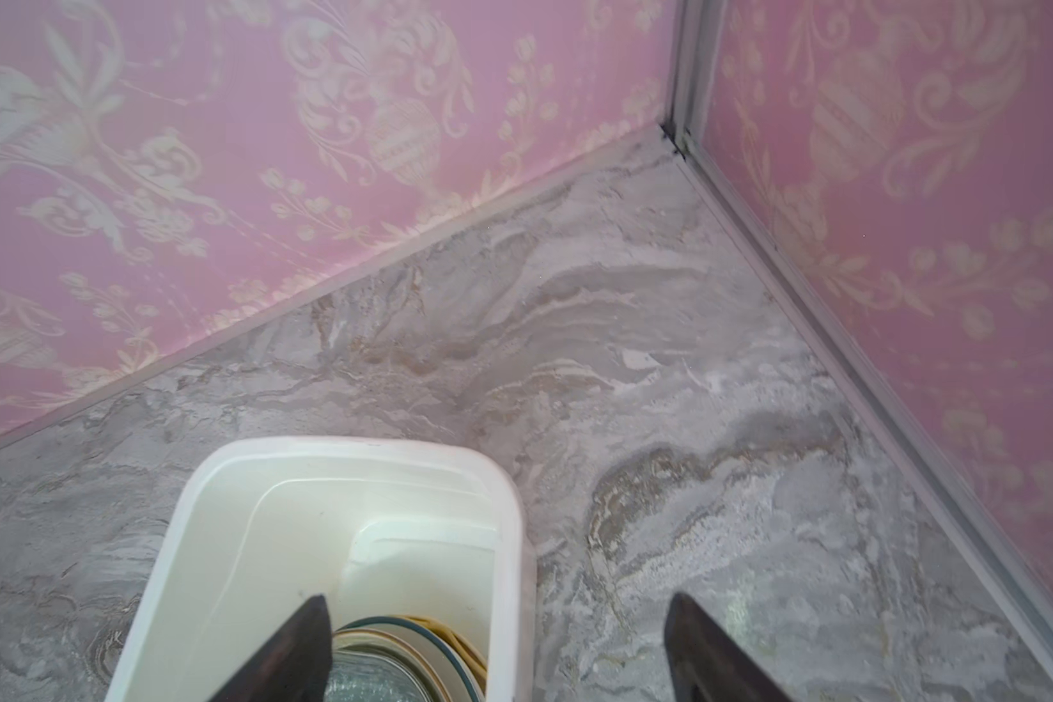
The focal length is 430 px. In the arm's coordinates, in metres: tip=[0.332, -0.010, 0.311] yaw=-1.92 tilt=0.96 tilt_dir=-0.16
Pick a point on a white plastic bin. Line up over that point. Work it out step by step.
White plastic bin: pixel (387, 525)
Spot straight below the gripper: (588, 615)
Gap right in the picture ≈ -0.190 m
Gap up in the picture ≈ 0.071 m
Picture right, in the arm's axes = (cos(yaw), sin(yaw)) = (cos(-1.92), sin(-1.92)) = (-0.342, -0.940)
Picture up, in the arm's axes = (-sin(yaw), cos(yaw)) = (0.940, -0.342)
Move = gap right × picture right + gap up × picture up = -0.190 × (-0.342, -0.940) + 0.071 × (0.940, -0.342) = (0.132, 0.154) m
Target = tip + move = (0.332, -0.010) + (0.132, 0.154) = (0.464, 0.144) m
Distance to move = √(0.132² + 0.154²) = 0.203 m
Lined up to begin with (within 0.02 m)? 0.203 ≥ 0.02, so no
